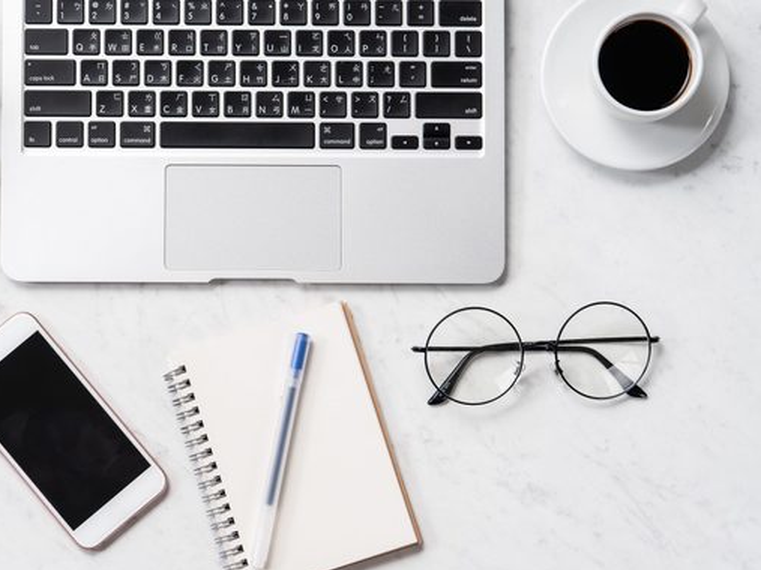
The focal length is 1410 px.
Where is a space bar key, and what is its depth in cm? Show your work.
Location: (237, 135)
Endpoints: (161, 135), (314, 135)
Size in the image = 314 - 161 = 153 px
True size ≈ 9.1 cm
Distance = focal length * true size / size in the image = 1410 * 9.1 / 153 = 83.9 cm
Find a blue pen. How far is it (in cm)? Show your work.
Location: (281, 453)
Endpoints: (257, 567), (302, 333)
Size in the image = sqrt((302 - 257)^2 + (567 - 333)^2) = 238 px
True size ≈ 14.2 cm
Distance = focal length * true size / size in the image = 1410 * 14.2 / 238 = 84.1 cm
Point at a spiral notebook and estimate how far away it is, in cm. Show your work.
Location: (321, 450)
Endpoints: (240, 333), (342, 567)
Size in the image = sqrt((342 - 240)^2 + (567 - 333)^2) = 255 px
True size ≈ 15.3 cm
Distance = focal length * true size / size in the image = 1410 * 15.3 / 255 = 84.6 cm
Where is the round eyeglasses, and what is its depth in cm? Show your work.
Location: (500, 353)
Endpoints: (413, 350), (659, 341)
Size in the image = sqrt((659 - 413)^2 + (350 - 341)^2) = 246 px
True size ≈ 14.9 cm
Distance = focal length * true size / size in the image = 1410 * 14.9 / 246 = 85.4 cm
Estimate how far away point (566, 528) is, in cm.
84.9
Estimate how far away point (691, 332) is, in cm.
85.5
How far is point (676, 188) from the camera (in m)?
0.856
